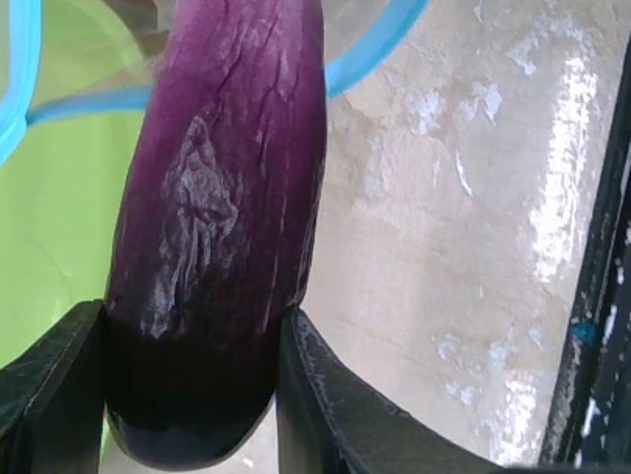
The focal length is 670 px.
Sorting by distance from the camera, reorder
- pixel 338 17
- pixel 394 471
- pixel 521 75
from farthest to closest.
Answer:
pixel 521 75
pixel 338 17
pixel 394 471

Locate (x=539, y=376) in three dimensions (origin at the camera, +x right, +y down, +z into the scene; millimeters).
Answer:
(107, 67, 346)

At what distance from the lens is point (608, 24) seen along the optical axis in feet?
1.094

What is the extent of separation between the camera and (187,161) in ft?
0.429

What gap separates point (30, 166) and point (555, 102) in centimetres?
27.0

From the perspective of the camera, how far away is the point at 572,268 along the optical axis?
0.342 meters

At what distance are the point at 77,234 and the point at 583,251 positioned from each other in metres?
0.255

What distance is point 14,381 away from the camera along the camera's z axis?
9.2 cm

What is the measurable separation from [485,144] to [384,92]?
5.5cm

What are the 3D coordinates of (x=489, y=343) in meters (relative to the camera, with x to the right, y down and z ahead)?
(0.084, 0.052, 0.346)

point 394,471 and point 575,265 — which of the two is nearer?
point 394,471

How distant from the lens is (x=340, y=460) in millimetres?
71

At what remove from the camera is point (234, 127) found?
0.132m

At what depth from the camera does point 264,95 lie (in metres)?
0.135

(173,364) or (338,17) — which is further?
(338,17)

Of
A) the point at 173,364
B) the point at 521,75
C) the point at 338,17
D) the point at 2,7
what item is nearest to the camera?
the point at 173,364

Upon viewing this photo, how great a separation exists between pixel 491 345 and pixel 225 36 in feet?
0.831

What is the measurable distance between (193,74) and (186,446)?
7.4 centimetres

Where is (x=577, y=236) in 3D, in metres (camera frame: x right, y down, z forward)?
(0.124, -0.001, 0.341)

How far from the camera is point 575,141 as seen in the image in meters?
0.338

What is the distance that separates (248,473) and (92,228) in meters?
0.152

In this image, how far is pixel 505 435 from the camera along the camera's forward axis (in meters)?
0.348

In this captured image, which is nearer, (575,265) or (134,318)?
(134,318)
